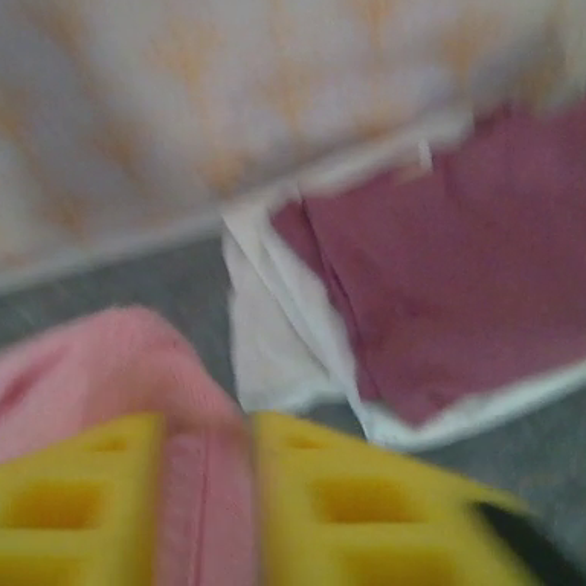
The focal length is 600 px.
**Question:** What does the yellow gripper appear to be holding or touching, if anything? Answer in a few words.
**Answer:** Apparently a pink cloth.

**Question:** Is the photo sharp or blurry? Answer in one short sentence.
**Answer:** The photo is blurry throughout.

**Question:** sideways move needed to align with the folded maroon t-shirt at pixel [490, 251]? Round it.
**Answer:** My estimate is 0.19 m to the right.

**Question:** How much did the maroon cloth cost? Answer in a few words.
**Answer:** Can't tell from the photo.

